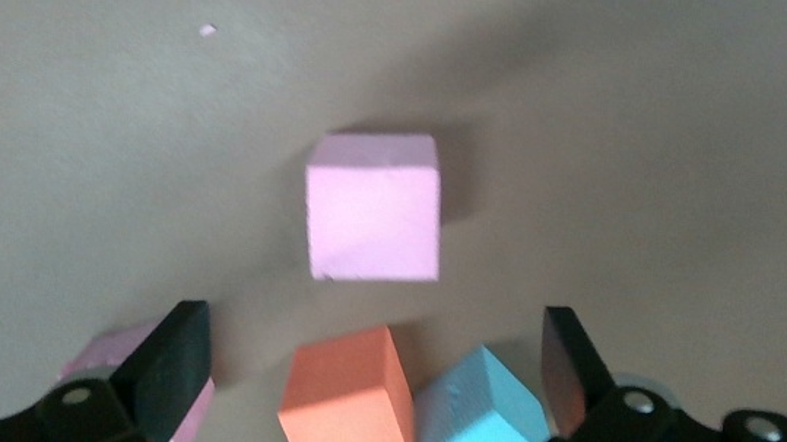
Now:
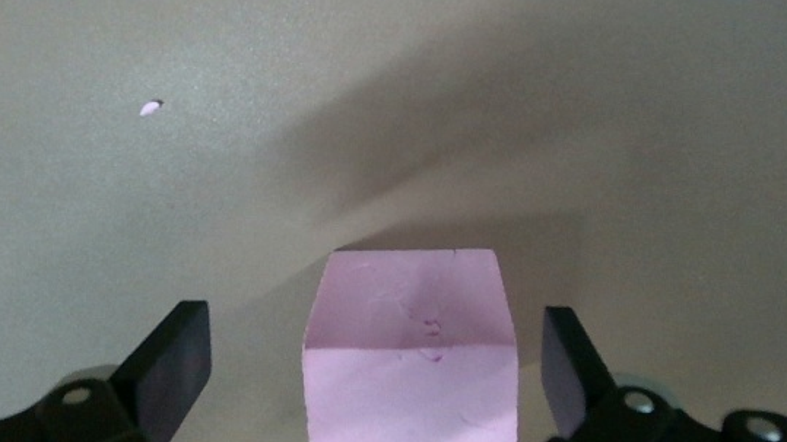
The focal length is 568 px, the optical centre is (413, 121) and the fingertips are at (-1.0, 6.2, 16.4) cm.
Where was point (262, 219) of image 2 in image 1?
[278, 109]
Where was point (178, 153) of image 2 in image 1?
[222, 62]
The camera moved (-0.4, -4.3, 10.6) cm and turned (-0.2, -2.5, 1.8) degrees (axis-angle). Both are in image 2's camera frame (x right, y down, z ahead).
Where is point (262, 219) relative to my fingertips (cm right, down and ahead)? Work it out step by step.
Same point in image 1: (278, 109)
Lens distortion: small
Corrected for the turn = (278, 109) rotated by (0.2, 2.5, -1.8) degrees = (304, 111)
Shift in y = 111 − 219 = -108 px
Pixels from centre = 111 − 121 = -10 px
Depth = (focal length × move down − pixels from centre × move ahead) ÷ shift = (568 × (-4.3) − (-10) × 10.6) ÷ (-108) = (-2442.4 − (-106)) ÷ (-108) = -2336.4 ÷ (-108) = 21.6 cm
Right of the camera = (x − centre x) × depth ÷ focal length = (262 − 413) × 21.6 ÷ 568 = -5.7 cm
Down from the camera = (y − centre y) × depth ÷ focal length = (219 − 121) × 21.6 ÷ 568 = 3.7 cm
From the fingertips = (right, down, depth) − fingertips = (-5.7, 3.7, 21.6) − (-1.0, 6.2, 16.4) = (-4.7, -2.5, 5.2) cm
Would the fingertips close on that exact spot? no
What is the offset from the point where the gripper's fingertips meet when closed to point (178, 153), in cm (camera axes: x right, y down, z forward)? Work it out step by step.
Same point in image 1: (222, 62)
Lens distortion: small
Corrected for the turn = (222, 62) rotated by (0.2, 2.5, -1.8) degrees = (247, 66)
Shift in y = 66 − 153 = -87 px
Pixels from centre = 66 − 121 = -55 px
Depth = (focal length × move down − pixels from centre × move ahead) ÷ shift = (568 × (-4.3) − (-55) × 10.6) ÷ (-87) = (-2442.4 − (-583)) ÷ (-87) = -1859.4 ÷ (-87) = 21.4 cm
Right of the camera = (x − centre x) × depth ÷ focal length = (178 − 413) × 21.4 ÷ 568 = -8.9 cm
Down from the camera = (y − centre y) × depth ÷ focal length = (153 − 121) × 21.4 ÷ 568 = 1.2 cm
From the fingertips = (right, down, depth) − fingertips = (-8.9, 1.2, 21.4) − (-1.0, 6.2, 16.4) = (-7.9, -5.0, 5.0) cm
Would the fingertips close on that exact spot? no
